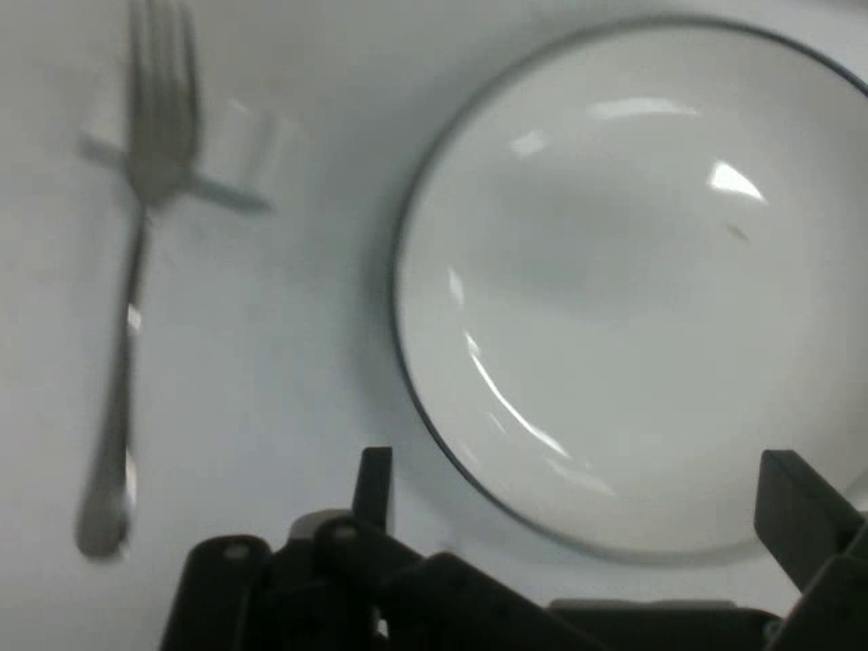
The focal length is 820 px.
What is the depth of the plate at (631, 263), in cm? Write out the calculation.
True size ≈ 17.8 cm
Edge pixels: (631, 27), (631, 554)
Size in the image = 554 − 27 = 527 px
Depth = focal length × true size ÷ size in the image = 820 × 17.8 ÷ 527 = 27.7 cm
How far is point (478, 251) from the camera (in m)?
0.286
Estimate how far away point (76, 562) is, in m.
0.299
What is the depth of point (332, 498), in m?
0.295
